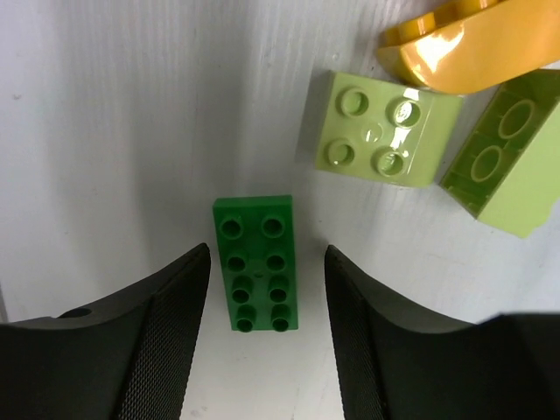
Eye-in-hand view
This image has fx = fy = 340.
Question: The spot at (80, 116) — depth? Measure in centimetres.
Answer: 12.9 centimetres.

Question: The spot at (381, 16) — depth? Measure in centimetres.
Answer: 11.1 centimetres.

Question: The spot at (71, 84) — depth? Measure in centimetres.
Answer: 12.4 centimetres.

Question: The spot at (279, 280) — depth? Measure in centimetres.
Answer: 14.2 centimetres.

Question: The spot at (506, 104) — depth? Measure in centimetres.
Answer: 11.2 centimetres.

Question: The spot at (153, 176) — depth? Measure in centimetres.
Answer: 13.8 centimetres.

